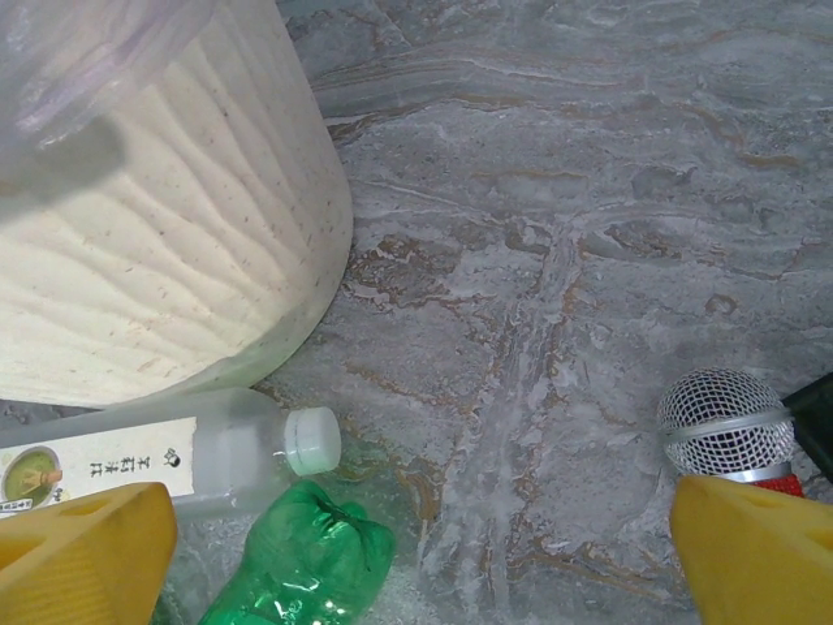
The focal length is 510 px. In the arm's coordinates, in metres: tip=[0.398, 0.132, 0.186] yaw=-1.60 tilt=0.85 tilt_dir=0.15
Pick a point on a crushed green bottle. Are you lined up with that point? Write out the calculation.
Crushed green bottle: at (306, 561)
Spot straight below the gripper: (491, 516)
Offset right in the picture ≈ -0.071 m
Offset up in the picture ≈ -0.016 m
Picture right, in the arm's axes = (cos(yaw), sin(yaw)) = (cos(-1.60), sin(-1.60)) = (-0.029, -1.000)
Picture up, in the arm's axes = (-sin(yaw), cos(yaw)) = (1.000, -0.029)
Move = offset right · picture right + offset up · picture up = -0.071 · (-0.029, -1.000) + (-0.016) · (1.000, -0.029) = (-0.014, 0.071) m
New position = tip + move = (0.398, 0.132) + (-0.014, 0.071) = (0.384, 0.203) m
Distance to move = √((-0.014)² + 0.071²) = 0.072 m
Lined up (within 0.02 m)? 0.072 ≥ 0.02, so no
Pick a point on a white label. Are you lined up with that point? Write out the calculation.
White label: at (154, 461)
Spot straight below the gripper: (491, 516)
Offset right in the picture ≈ -0.142 m
Offset up in the picture ≈ 0.024 m
Picture right, in the arm's axes = (cos(yaw), sin(yaw)) = (cos(-1.60), sin(-1.60)) = (-0.029, -1.000)
Picture up, in the arm's axes = (-sin(yaw), cos(yaw)) = (1.000, -0.029)
Move = offset right · picture right + offset up · picture up = -0.142 · (-0.029, -1.000) + 0.024 · (1.000, -0.029) = (0.028, 0.141) m
New position = tip + move = (0.398, 0.132) + (0.028, 0.141) = (0.426, 0.273) m
Distance to move = √(0.028² + 0.141²) = 0.144 m
Lined up (within 0.02 m)? 0.144 ≥ 0.02, so no
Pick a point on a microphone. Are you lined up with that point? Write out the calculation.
Microphone: at (723, 417)
Spot straight below the gripper: (491, 516)
Offset right in the picture ≈ 0.095 m
Offset up in the picture ≈ 0.034 m
Picture right, in the arm's axes = (cos(yaw), sin(yaw)) = (cos(-1.60), sin(-1.60)) = (-0.029, -1.000)
Picture up, in the arm's axes = (-sin(yaw), cos(yaw)) = (1.000, -0.029)
Move = offset right · picture right + offset up · picture up = 0.095 · (-0.029, -1.000) + 0.034 · (1.000, -0.029) = (0.031, -0.096) m
New position = tip + move = (0.398, 0.132) + (0.031, -0.096) = (0.429, 0.036) m
Distance to move = √(0.031² + (-0.096)²) = 0.101 m
Lined up (within 0.02 m)? 0.101 ≥ 0.02, so no
